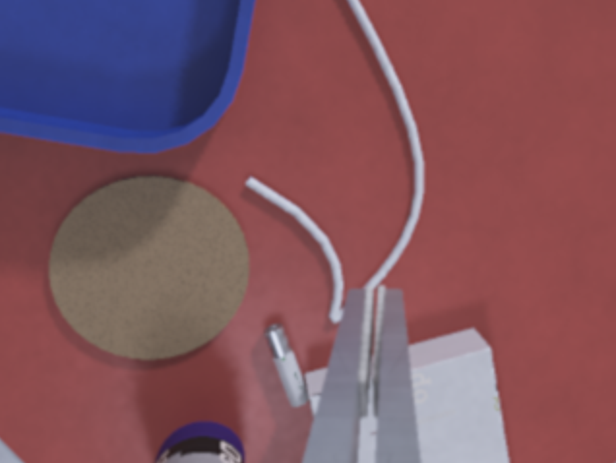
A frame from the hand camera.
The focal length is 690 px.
Input: camera to the coaster located at (x=150, y=268) distance pls
I need it in m.
Output: 0.356
Input: Camera distance of the battery located at (x=285, y=365)? I need it in m.
Output: 0.367
Input: Depth estimate for point (x=281, y=109), please. I need it in m.
Output: 0.346
Input: How far does point (x=183, y=376) lie from the point of view of this shot? I need it in m.
Output: 0.375
